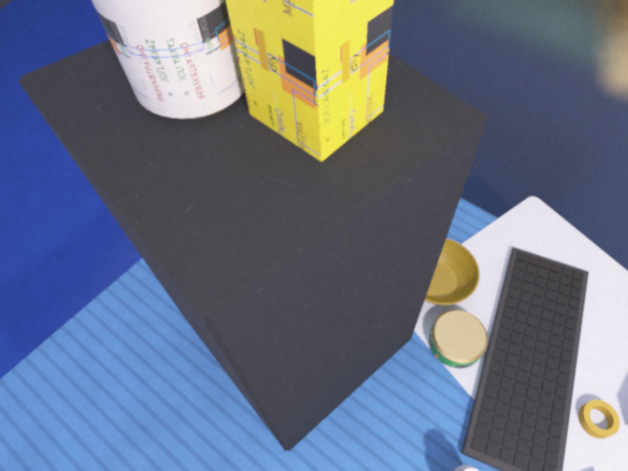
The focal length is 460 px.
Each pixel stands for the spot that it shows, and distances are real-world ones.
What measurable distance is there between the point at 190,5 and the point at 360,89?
114 millimetres

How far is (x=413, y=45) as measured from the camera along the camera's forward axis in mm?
1068

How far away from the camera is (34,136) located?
2.283m

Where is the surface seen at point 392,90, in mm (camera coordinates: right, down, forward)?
(62, -115, 358)

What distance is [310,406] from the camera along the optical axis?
55.2cm

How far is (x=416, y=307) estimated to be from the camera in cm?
59.7

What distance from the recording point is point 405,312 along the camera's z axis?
0.570 m

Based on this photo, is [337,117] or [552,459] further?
[552,459]

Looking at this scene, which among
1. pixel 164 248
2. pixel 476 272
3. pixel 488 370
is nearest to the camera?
pixel 164 248

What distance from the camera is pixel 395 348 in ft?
2.230

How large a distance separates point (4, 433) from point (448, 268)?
70.6 centimetres

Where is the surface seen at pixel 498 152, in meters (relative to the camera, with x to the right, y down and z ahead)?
(0.460, -0.206, 1.113)

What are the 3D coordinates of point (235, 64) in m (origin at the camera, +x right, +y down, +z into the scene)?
(-0.056, -0.121, 0.332)

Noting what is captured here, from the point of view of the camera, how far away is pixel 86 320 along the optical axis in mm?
768

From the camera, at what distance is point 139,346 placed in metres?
0.738

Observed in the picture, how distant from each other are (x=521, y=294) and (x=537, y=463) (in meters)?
0.251

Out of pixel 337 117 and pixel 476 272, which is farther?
pixel 476 272

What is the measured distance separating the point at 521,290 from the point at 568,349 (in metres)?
0.113

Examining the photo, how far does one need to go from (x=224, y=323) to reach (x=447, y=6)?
918 mm

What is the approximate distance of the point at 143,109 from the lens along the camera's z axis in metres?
0.357

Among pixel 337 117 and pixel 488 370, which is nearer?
pixel 337 117

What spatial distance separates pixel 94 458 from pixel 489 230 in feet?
2.345

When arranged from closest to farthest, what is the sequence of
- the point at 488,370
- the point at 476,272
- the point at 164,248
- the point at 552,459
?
the point at 164,248
the point at 552,459
the point at 488,370
the point at 476,272
